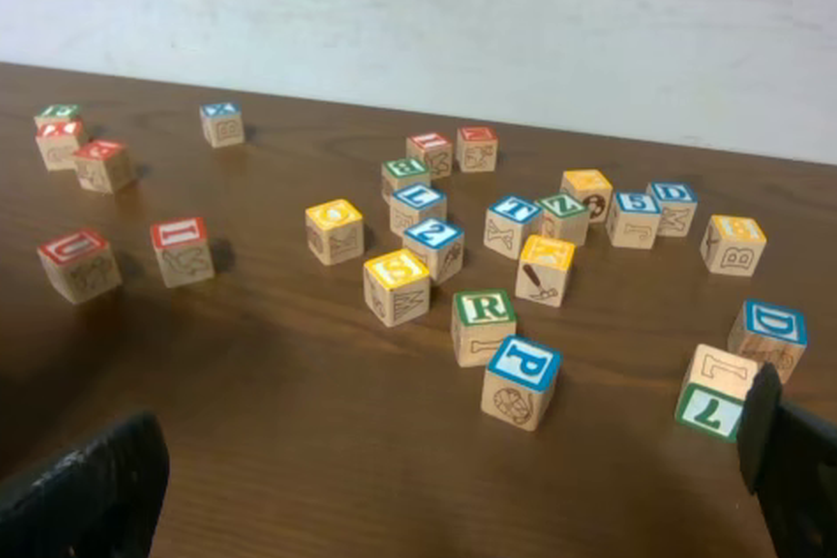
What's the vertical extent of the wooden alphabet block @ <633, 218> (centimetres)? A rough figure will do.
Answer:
It stands 3 cm high.
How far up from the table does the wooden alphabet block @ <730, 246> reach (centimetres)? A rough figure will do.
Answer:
It stands 3 cm high.
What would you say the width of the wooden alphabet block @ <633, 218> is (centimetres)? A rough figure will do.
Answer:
4 cm wide.
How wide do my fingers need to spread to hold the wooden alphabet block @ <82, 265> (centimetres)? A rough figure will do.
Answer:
4 cm wide.
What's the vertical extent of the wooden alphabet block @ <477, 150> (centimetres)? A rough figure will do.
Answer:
It's 3 cm tall.
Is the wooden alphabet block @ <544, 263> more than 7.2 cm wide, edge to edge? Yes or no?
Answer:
No.
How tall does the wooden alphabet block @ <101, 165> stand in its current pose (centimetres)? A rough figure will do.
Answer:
I'd say 3 cm.
